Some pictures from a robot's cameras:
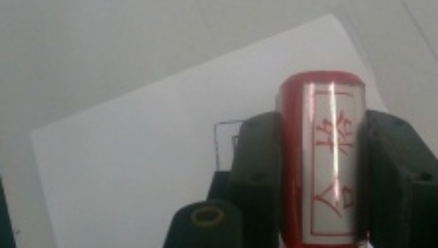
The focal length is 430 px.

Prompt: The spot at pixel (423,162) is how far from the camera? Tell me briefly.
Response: The camera is 7.6 centimeters from the spot at pixel (423,162).

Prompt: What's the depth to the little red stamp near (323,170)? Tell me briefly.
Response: Around 9.2 centimeters.

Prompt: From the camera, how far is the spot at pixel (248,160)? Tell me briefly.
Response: It's roughly 8.5 centimeters from the lens.

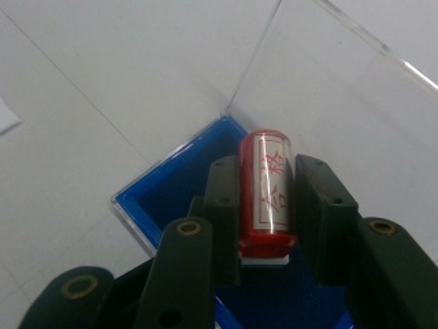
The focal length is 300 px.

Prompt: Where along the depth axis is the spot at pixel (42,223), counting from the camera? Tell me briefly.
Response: Looks like 17.4 centimeters.

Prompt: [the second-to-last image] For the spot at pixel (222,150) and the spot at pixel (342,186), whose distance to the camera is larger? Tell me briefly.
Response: The spot at pixel (222,150), it's more distant.

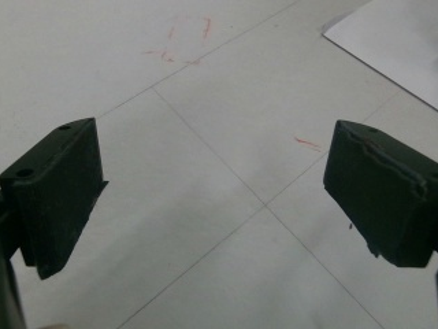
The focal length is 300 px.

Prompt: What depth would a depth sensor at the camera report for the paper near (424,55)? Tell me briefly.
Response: The depth is 19.0 centimeters.

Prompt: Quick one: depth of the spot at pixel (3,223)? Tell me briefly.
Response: The spot at pixel (3,223) sits about 6.4 centimeters away.

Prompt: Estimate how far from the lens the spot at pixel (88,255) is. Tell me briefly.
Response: The camera is 12.4 centimeters from the spot at pixel (88,255).

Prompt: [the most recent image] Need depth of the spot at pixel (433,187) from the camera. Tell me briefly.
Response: Maybe 6.9 centimeters.

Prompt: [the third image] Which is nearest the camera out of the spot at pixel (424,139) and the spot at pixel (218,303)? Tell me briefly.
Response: The spot at pixel (218,303), it seems.

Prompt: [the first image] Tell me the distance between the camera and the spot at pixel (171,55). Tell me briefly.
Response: Looks like 20.4 centimeters.

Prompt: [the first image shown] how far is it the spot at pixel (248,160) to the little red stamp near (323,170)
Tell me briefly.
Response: roughly 1.9 centimeters

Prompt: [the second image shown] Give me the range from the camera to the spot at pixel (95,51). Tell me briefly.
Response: 22.2 centimeters from the camera.

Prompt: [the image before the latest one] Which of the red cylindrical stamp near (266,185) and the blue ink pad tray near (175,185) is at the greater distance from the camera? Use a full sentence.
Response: The blue ink pad tray is the more distant one.

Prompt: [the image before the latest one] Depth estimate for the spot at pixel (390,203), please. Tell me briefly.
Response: The spot at pixel (390,203) sits about 18.6 centimeters away.

